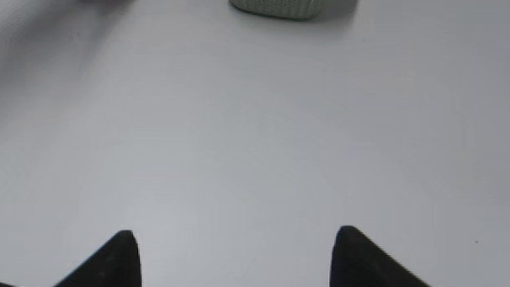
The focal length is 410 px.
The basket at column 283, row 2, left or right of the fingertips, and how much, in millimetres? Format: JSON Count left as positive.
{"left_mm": -59}

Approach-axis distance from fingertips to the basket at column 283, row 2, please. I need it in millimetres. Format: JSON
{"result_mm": 412}

